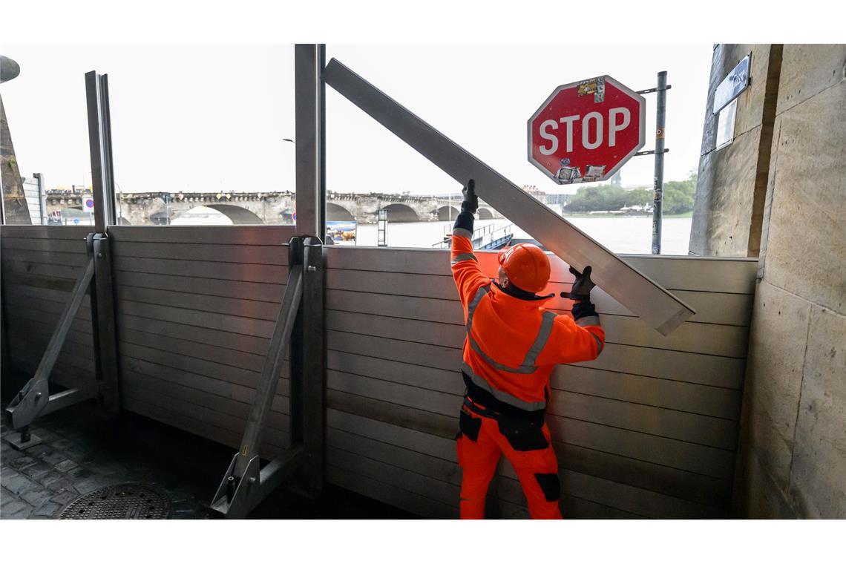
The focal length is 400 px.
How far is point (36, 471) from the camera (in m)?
3.322
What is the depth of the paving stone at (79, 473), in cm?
329.3
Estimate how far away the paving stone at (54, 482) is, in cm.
319.9
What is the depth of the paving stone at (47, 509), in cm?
287.9
